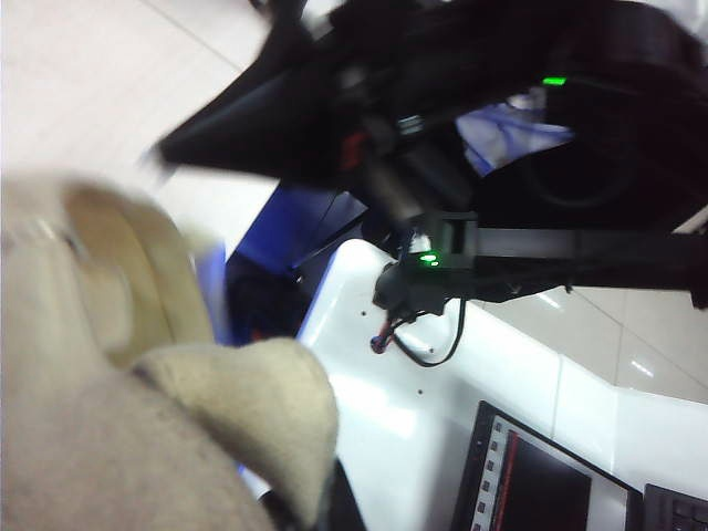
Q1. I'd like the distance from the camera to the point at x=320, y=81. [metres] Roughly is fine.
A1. Looks like 0.22 m.

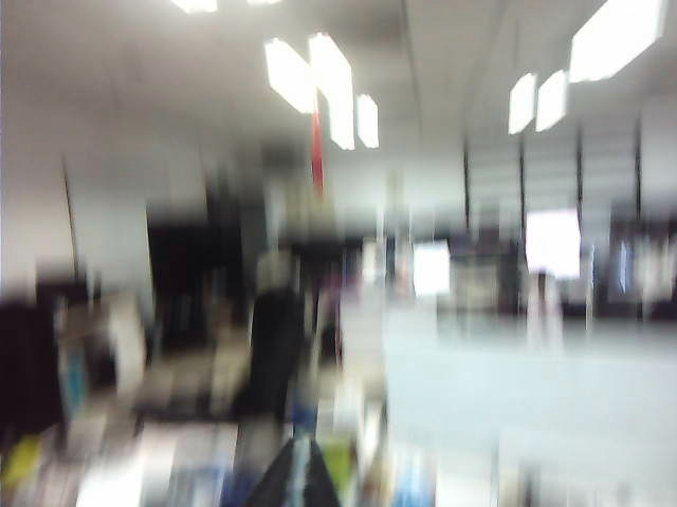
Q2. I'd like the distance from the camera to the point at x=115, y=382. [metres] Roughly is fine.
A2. Looks like 4.40 m.

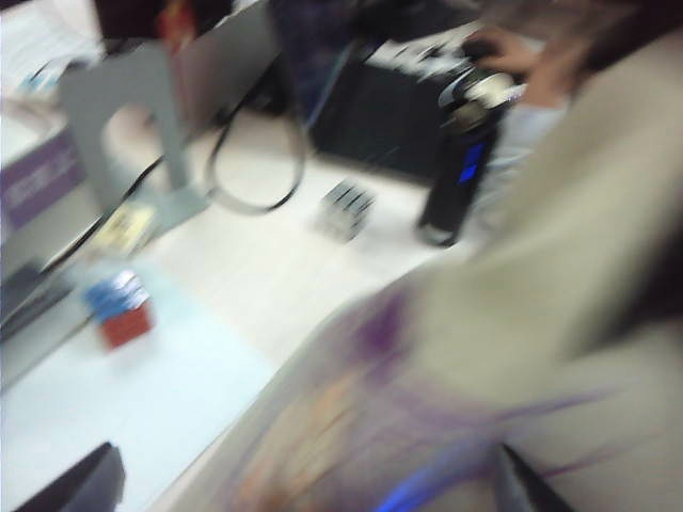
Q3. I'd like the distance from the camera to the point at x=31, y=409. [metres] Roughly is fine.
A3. Looks like 0.54 m.

